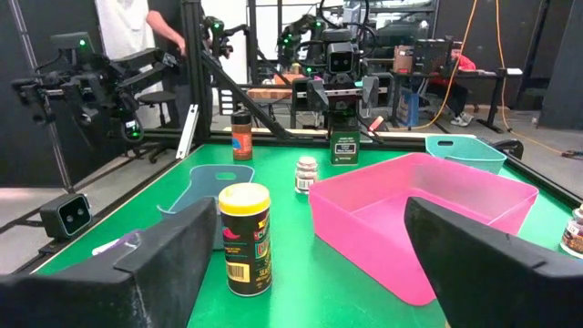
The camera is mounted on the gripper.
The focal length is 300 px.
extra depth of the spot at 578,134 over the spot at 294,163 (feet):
10.6
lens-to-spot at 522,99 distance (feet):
15.3
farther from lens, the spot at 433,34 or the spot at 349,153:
spot at 433,34
